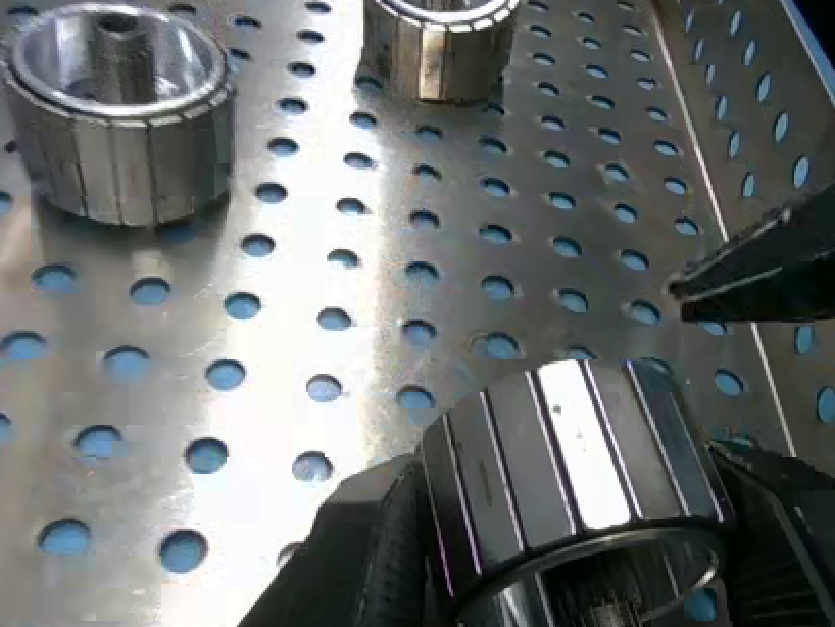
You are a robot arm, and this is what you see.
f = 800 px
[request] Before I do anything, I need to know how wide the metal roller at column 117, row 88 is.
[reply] 35 millimetres.
